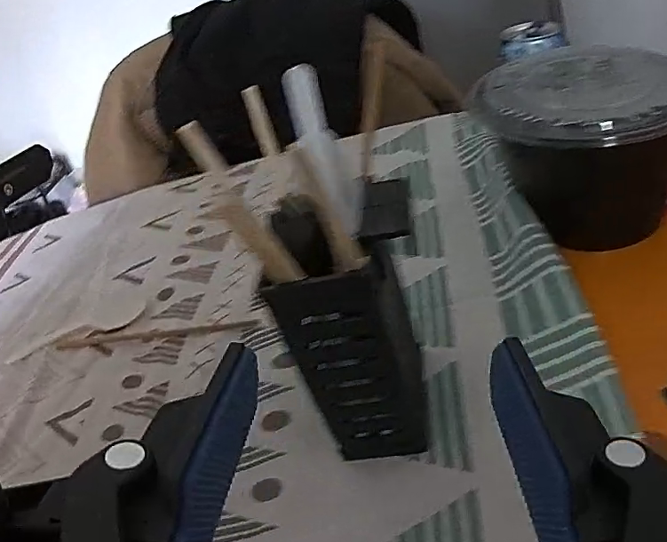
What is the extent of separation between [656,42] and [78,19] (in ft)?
5.88

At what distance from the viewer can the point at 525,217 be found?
1.158 ft

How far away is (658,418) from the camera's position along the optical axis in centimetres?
23.9

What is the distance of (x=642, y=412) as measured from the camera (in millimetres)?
246

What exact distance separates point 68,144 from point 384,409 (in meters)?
2.05

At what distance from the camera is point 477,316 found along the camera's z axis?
32.5 cm

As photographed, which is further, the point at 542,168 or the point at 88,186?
the point at 88,186

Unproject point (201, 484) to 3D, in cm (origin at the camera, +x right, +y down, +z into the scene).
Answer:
(-2.2, 3.6, 8.6)

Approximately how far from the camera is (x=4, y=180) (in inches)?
8.13

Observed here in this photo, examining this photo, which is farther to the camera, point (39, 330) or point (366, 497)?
point (39, 330)

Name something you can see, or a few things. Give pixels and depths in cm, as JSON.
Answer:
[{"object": "black lidded bowl", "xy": [590, 152], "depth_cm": 28.8}, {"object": "spoon", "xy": [119, 312], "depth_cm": 43.9}, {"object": "black slotted utensil holder", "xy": [350, 347], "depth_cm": 22.4}]

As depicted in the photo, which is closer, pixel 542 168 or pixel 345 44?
pixel 542 168

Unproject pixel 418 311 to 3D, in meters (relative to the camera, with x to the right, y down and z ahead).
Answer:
(0.054, 0.026, 0.346)

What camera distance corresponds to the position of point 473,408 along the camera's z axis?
0.28 metres

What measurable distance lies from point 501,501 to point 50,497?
20.8 centimetres

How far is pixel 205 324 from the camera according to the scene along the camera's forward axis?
1.309 ft

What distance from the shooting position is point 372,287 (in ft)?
0.67

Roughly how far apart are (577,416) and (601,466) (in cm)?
1.5
